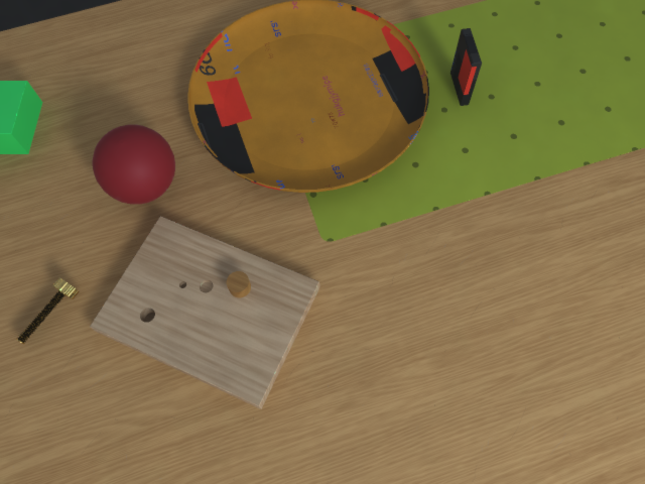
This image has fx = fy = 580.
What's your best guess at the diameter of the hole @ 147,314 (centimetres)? 1.2
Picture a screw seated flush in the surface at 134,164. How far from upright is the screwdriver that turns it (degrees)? 38
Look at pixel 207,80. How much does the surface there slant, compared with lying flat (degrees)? 21
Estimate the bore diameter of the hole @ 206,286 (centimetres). 1.1
